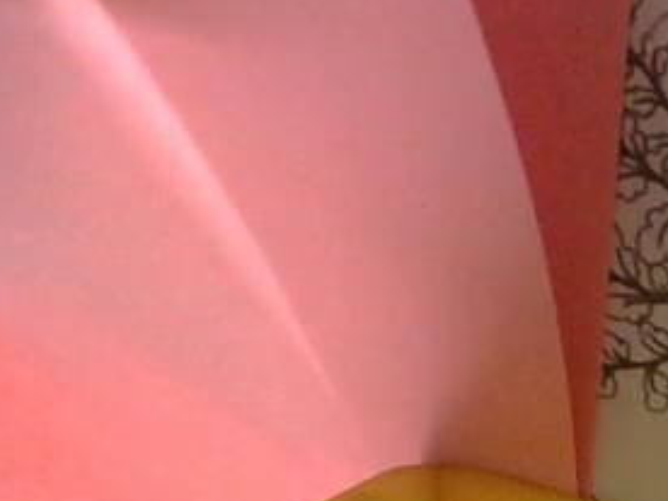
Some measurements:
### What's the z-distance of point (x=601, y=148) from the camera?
6.7 cm

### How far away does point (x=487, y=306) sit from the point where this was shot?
7.9 cm

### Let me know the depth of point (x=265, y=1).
8.0 cm

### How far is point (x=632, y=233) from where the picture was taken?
6.8 cm

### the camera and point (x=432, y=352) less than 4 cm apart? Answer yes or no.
no

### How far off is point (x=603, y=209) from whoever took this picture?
6.9 cm

